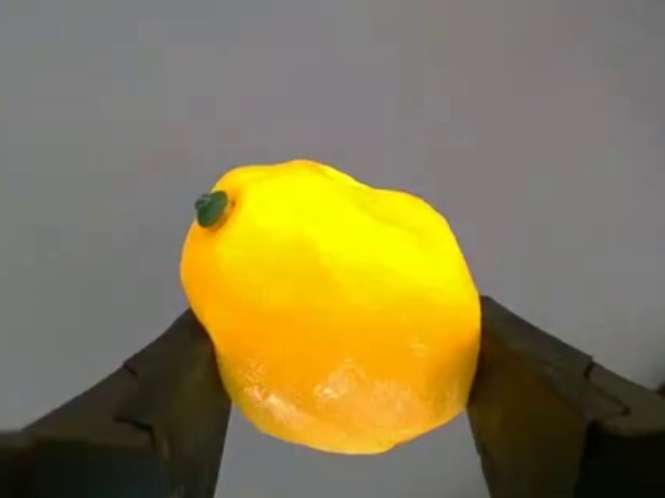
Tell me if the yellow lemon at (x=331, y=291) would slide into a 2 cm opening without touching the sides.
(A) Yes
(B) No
(B)
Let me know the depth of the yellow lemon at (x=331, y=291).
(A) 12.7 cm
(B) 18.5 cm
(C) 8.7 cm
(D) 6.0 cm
(C)
